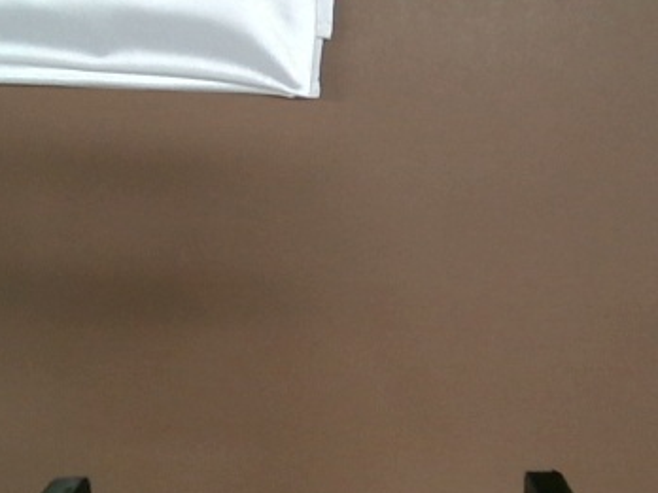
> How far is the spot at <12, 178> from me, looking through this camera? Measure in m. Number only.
0.482
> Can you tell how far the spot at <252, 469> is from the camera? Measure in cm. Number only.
53.4
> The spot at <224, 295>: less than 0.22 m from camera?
No
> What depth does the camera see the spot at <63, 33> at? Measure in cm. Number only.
45.6
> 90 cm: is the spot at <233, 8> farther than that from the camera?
No
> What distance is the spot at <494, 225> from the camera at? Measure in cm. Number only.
49.8
